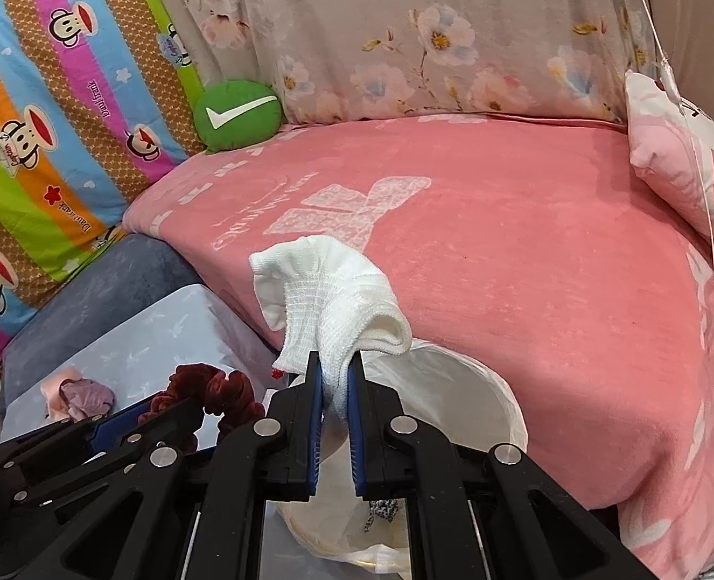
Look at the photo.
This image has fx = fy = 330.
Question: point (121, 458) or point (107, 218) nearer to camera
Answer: point (121, 458)

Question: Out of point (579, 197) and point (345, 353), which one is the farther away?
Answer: point (579, 197)

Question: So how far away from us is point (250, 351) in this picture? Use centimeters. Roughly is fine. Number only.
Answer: 57

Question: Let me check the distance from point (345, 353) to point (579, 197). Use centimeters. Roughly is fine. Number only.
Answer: 49

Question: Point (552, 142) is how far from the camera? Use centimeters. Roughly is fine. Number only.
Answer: 57

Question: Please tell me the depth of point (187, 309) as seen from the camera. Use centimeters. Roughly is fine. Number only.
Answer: 54

